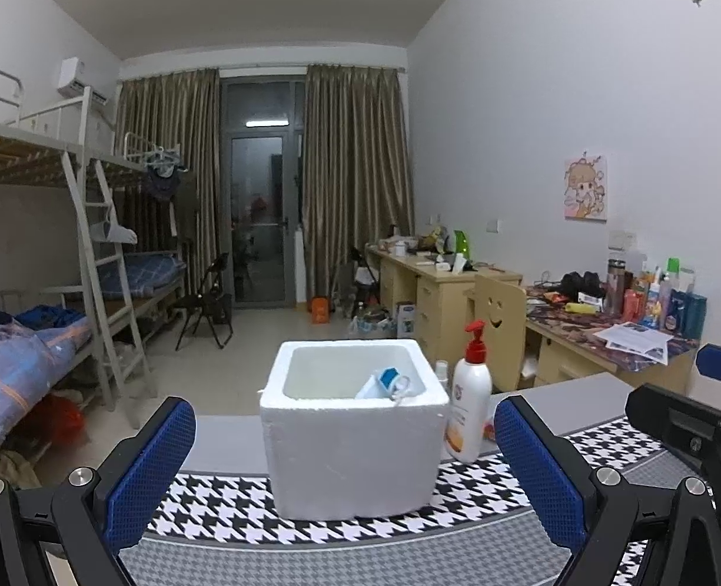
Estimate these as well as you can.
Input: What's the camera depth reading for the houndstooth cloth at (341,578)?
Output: Approximately 0.9 ft.
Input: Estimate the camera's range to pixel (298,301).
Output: Roughly 13.3 ft from the viewpoint.
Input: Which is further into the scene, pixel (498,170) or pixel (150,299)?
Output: Farther: pixel (150,299)
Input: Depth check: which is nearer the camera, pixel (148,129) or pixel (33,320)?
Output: Pixel (33,320) is nearer.
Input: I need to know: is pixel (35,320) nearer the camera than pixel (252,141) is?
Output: Yes
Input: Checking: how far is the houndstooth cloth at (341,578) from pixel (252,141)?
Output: Just about 13.5 ft.
